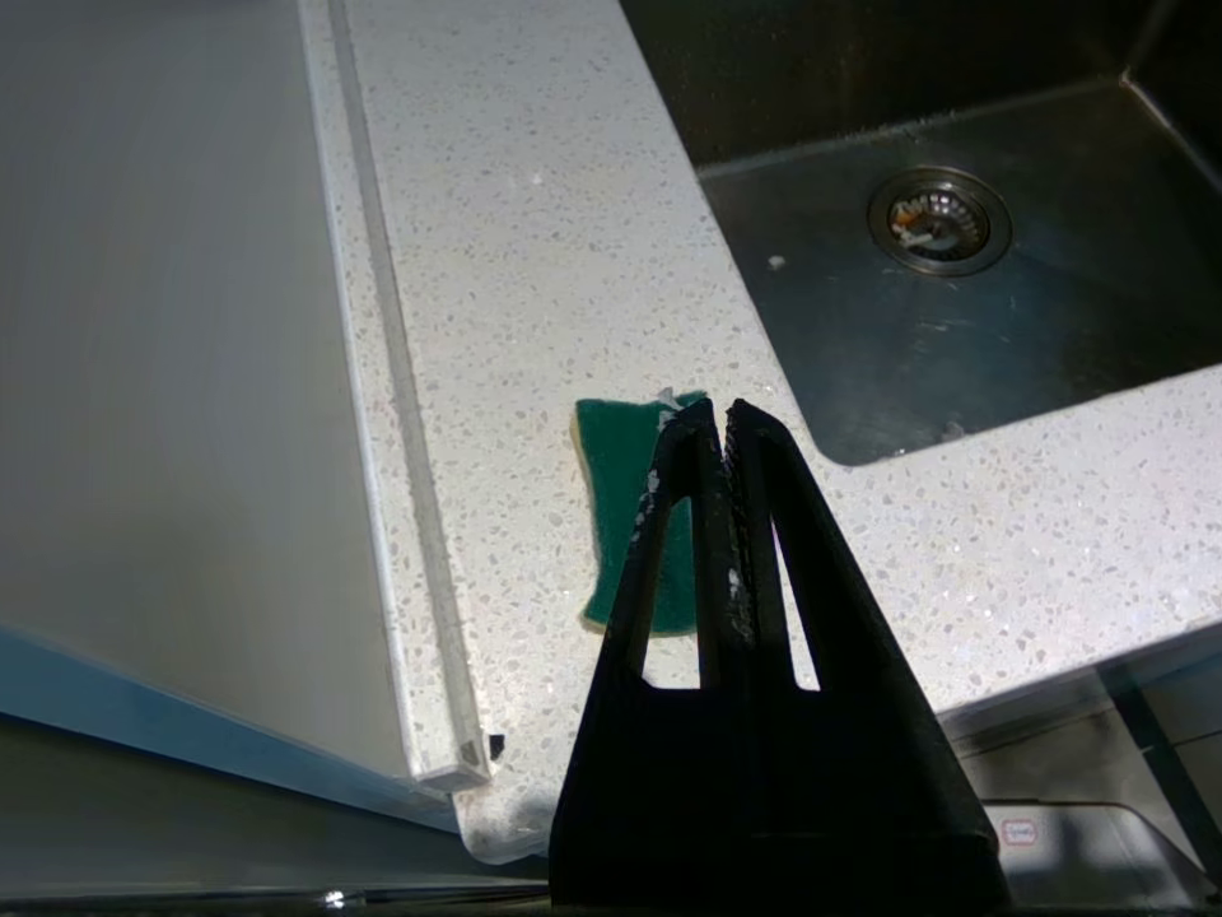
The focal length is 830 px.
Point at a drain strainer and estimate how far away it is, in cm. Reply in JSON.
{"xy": [940, 220], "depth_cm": 68.3}
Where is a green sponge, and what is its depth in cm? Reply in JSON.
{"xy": [618, 424], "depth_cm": 33.6}
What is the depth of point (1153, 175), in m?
0.692
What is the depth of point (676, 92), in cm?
64.3
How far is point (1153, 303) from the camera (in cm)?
63.8
